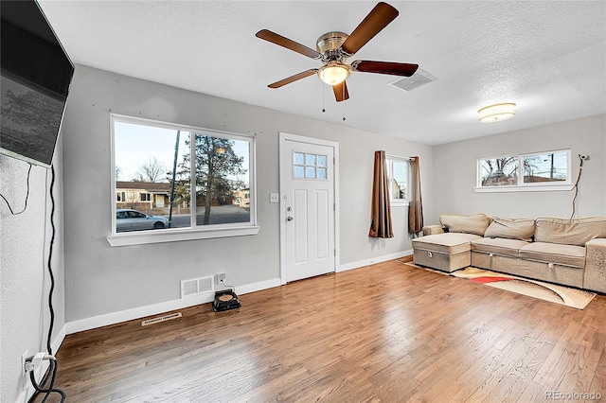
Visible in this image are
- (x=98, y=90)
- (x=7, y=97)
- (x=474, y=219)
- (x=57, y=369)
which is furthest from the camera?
(x=474, y=219)

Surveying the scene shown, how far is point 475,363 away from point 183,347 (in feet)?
7.16

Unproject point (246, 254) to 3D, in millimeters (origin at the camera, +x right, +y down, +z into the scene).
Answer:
(-699, 664, 3115)

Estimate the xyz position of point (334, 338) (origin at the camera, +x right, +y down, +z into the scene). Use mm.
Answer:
(268, 1157, 2121)

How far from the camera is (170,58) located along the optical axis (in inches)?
84.1

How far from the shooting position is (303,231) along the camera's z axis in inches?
144

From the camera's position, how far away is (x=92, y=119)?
2.29 metres

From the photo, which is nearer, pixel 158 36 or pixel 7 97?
pixel 7 97

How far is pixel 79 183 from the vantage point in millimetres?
2227

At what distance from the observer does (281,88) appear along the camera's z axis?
8.92ft

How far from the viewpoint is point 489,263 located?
3941 millimetres

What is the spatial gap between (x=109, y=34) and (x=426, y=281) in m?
4.30

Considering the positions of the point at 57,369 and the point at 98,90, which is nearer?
the point at 57,369

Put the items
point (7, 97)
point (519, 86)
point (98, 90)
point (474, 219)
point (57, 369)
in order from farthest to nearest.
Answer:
point (474, 219), point (519, 86), point (98, 90), point (57, 369), point (7, 97)

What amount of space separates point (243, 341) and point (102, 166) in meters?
2.04

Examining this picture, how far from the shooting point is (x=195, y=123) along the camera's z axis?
2.79 m

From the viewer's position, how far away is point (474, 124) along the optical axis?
411 cm

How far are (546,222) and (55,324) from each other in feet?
19.7

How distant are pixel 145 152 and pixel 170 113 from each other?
1.59ft

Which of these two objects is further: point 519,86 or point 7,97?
point 519,86

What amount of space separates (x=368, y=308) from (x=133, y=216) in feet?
8.55

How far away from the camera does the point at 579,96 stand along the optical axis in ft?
9.85

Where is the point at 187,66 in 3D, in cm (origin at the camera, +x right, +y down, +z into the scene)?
(-105, -122, 227)
